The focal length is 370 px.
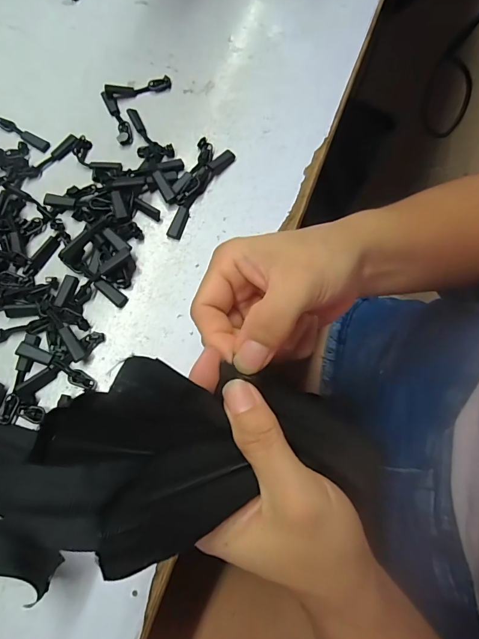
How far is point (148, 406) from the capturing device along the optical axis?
14.2 centimetres

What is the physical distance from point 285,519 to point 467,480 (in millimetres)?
156

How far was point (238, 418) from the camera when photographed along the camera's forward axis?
0.560ft

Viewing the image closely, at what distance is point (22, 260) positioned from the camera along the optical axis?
0.768ft

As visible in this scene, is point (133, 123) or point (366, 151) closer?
point (133, 123)

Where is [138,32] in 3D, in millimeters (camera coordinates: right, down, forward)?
(-92, -256, 293)

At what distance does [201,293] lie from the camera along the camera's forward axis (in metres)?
0.19

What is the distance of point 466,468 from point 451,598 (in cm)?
8.7

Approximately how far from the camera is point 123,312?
0.24 meters

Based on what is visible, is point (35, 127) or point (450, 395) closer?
point (35, 127)

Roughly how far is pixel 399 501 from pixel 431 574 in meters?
0.04

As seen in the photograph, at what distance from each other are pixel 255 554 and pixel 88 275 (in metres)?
0.18

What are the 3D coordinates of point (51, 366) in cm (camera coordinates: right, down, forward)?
(-12.3, 2.9, 22.9)

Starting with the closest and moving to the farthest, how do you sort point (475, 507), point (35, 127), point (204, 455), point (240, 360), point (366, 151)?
1. point (204, 455)
2. point (240, 360)
3. point (475, 507)
4. point (35, 127)
5. point (366, 151)

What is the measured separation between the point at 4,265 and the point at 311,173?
230mm

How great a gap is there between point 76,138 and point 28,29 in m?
0.14

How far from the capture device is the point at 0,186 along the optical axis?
0.806ft

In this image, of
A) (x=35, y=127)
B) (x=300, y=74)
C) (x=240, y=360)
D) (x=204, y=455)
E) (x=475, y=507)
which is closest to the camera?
(x=204, y=455)

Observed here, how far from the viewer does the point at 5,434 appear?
0.22 m

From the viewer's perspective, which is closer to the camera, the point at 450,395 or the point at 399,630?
the point at 399,630

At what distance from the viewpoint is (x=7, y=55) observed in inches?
11.18

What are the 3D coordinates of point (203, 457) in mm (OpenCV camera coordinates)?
(-17, 53, 153)

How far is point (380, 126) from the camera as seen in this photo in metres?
0.57
